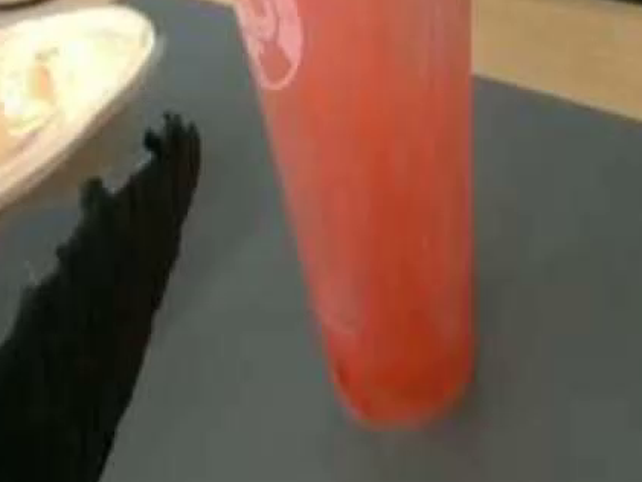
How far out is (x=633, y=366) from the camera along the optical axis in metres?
0.258

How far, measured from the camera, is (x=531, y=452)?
24.6cm

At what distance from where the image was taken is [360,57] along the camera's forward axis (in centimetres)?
19.6

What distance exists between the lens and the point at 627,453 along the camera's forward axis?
0.236 meters

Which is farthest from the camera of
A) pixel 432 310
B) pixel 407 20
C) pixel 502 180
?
pixel 502 180

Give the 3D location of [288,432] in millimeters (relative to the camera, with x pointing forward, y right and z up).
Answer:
(281, -10, -51)

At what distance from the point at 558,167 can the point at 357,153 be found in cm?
17.1

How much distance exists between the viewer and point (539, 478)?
23.9 centimetres

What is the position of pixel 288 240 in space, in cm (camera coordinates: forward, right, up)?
(35.8, -1.4, 0.1)

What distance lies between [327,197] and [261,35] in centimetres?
4.1

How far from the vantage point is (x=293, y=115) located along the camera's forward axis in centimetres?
21.0

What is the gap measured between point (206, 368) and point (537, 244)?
5.60 inches

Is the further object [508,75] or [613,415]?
[508,75]

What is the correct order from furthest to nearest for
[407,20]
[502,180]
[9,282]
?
[502,180] → [407,20] → [9,282]

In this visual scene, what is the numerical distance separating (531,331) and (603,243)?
0.051 meters

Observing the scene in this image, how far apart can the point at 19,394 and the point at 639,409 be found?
214mm

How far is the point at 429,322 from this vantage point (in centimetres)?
24.7

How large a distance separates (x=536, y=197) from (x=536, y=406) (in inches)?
3.97

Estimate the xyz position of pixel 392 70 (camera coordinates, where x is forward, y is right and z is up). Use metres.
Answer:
(0.200, 0.019, 0.035)

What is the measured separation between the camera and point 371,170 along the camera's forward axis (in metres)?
0.214

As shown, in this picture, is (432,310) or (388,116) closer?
(388,116)

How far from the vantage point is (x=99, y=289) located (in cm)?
10.1

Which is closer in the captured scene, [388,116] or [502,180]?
[388,116]
